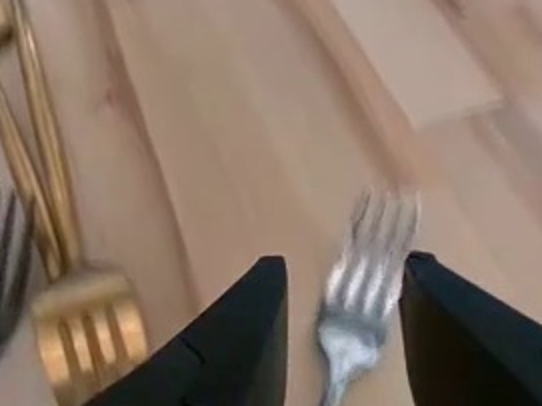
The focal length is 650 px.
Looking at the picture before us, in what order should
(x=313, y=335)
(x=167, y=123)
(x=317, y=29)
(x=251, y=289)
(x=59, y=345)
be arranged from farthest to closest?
(x=317, y=29) > (x=167, y=123) > (x=313, y=335) > (x=59, y=345) > (x=251, y=289)

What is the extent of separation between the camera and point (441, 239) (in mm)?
210

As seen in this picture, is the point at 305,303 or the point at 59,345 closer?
the point at 59,345

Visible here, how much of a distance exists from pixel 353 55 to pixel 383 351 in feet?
0.41

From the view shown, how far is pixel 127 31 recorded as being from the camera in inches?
10.37

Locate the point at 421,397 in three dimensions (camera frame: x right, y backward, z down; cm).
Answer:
(2.2, -9.4, 2.8)

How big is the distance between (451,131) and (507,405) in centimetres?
18.0

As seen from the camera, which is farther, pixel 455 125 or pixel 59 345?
pixel 455 125

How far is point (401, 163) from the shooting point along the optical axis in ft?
0.75

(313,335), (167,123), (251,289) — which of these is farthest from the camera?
(167,123)

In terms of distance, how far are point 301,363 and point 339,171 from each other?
7.0 cm

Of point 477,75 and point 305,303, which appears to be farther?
point 477,75

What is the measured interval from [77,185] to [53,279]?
0.123 feet

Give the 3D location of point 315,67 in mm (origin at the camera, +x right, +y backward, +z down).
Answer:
(18, -254, -54)

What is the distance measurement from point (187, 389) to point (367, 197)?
0.16 metres

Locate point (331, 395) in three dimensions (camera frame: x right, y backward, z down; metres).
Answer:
(0.017, -0.181, 0.053)

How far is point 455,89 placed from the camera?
25.0 centimetres

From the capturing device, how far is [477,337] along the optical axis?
0.07 meters

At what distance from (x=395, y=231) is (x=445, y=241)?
0.65 inches

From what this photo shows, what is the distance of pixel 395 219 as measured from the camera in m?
0.21

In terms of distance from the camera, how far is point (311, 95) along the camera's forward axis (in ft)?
0.81

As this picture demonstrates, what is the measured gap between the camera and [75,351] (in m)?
0.17

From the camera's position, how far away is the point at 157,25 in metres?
0.27
